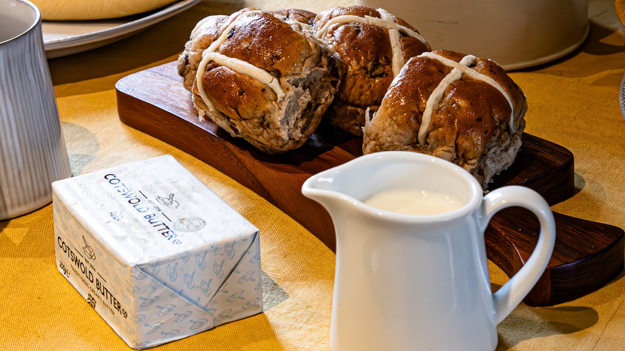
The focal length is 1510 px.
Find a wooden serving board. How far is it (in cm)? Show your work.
Pixel: (334, 148)
Edge pixels: (117, 101), (621, 255)
Size in pixels = √((621 - 117)² + (255 - 101)²) = 527 px
Physical size ≈ 30.1 cm
Depth = focal length · physical size / size in pixels = 1510 · 30.1 / 527 = 86.2 cm
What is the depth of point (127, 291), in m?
0.742
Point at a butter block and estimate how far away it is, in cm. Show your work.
Pixel: (155, 250)
Edge pixels: (52, 195), (262, 308)
Size in pixels = √((262 - 52)² + (308 - 195)²) = 238 px
Physical size ≈ 12.0 cm
Depth = focal length · physical size / size in pixels = 1510 · 12.0 / 238 = 76.1 cm
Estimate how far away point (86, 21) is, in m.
1.070
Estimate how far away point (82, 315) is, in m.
0.783
